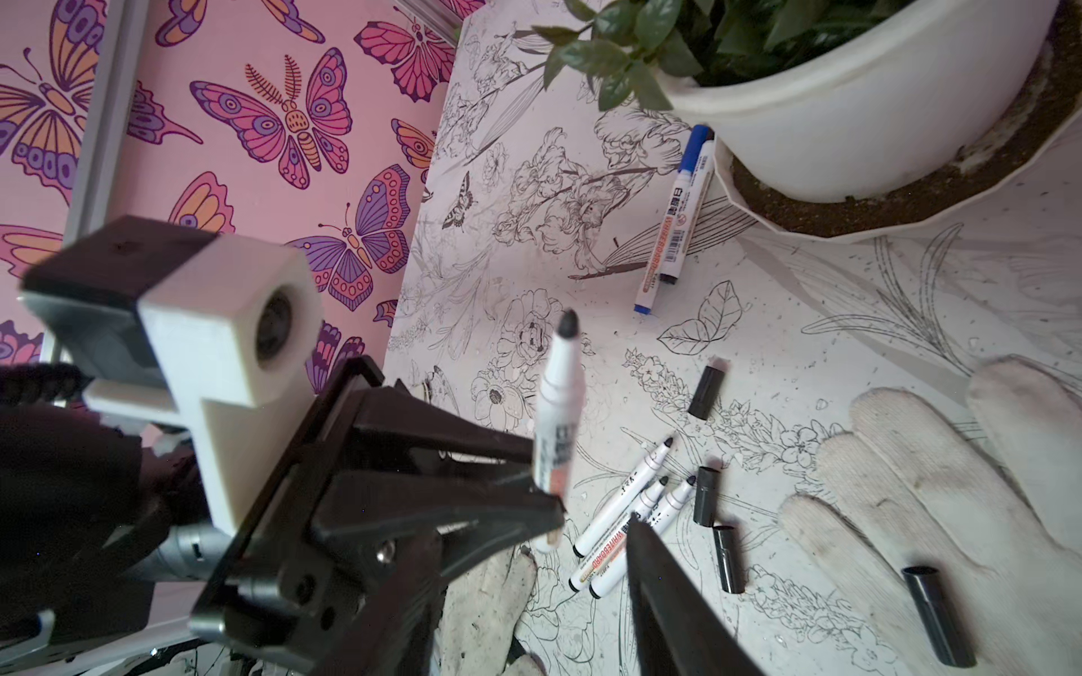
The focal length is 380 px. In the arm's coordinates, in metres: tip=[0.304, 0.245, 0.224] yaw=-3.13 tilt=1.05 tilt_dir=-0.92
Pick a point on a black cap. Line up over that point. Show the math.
Black cap: pixel (712, 378)
Where the gripper would land: (775, 489)
Error right in the image ≈ -0.023 m
Error up in the image ≈ 0.065 m
Image right, in the arm's axes = (cos(yaw), sin(yaw)) = (cos(-3.13), sin(-3.13)) = (-1.000, -0.012)
Image up, in the arm's axes = (-sin(yaw), cos(yaw)) = (0.012, -1.000)
Move = error right × image right + error up × image up = -0.023 × (-1.000, -0.012) + 0.065 × (0.012, -1.000) = (0.024, -0.065) m
New position = tip + move = (0.304, 0.245) + (0.024, -0.065) = (0.328, 0.180) m
Distance to move = √(0.024² + (-0.065)²) = 0.069 m
Lined up before the move (within 0.02 m)? 0.069 ≥ 0.02, so no
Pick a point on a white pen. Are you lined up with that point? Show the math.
White pen: pixel (648, 468)
Where the gripper would land: (775, 489)
Error right in the image ≈ -0.078 m
Error up in the image ≈ 0.010 m
Image right, in the arm's axes = (cos(yaw), sin(yaw)) = (cos(-3.13), sin(-3.13)) = (-1.000, -0.012)
Image up, in the arm's axes = (-sin(yaw), cos(yaw)) = (0.012, -1.000)
Move = error right × image right + error up × image up = -0.078 × (-1.000, -0.012) + 0.010 × (0.012, -1.000) = (0.078, -0.009) m
New position = tip + move = (0.304, 0.245) + (0.078, -0.009) = (0.382, 0.236) m
Distance to move = √(0.078² + (-0.009)²) = 0.079 m
Lined up (within 0.02 m)? 0.079 ≥ 0.02, so no
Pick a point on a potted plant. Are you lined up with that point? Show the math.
Potted plant: pixel (783, 80)
Where the gripper would land: (775, 489)
Error right in the image ≈ 0.065 m
Error up in the image ≈ 0.134 m
Image right, in the arm's axes = (cos(yaw), sin(yaw)) = (cos(-3.13), sin(-3.13)) = (-1.000, -0.012)
Image up, in the arm's axes = (-sin(yaw), cos(yaw)) = (0.012, -1.000)
Move = error right × image right + error up × image up = 0.065 × (-1.000, -0.012) + 0.134 × (0.012, -1.000) = (-0.063, -0.135) m
New position = tip + move = (0.304, 0.245) + (-0.063, -0.135) = (0.241, 0.110) m
Distance to move = √((-0.063)² + (-0.135)²) = 0.149 m
Lined up (within 0.02 m)? 0.149 ≥ 0.02, so no
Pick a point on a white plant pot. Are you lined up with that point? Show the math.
White plant pot: pixel (854, 123)
Where the gripper would land: (775, 489)
Error right in the image ≈ 0.080 m
Error up in the image ≈ 0.143 m
Image right, in the arm's axes = (cos(yaw), sin(yaw)) = (cos(-3.13), sin(-3.13)) = (-1.000, -0.012)
Image up, in the arm's axes = (-sin(yaw), cos(yaw)) = (0.012, -1.000)
Move = error right × image right + error up × image up = 0.080 × (-1.000, -0.012) + 0.143 × (0.012, -1.000) = (-0.078, -0.144) m
New position = tip + move = (0.304, 0.245) + (-0.078, -0.144) = (0.226, 0.101) m
Distance to move = √((-0.078)² + (-0.144)²) = 0.164 m
Lined up (within 0.02 m)? 0.164 ≥ 0.02, so no
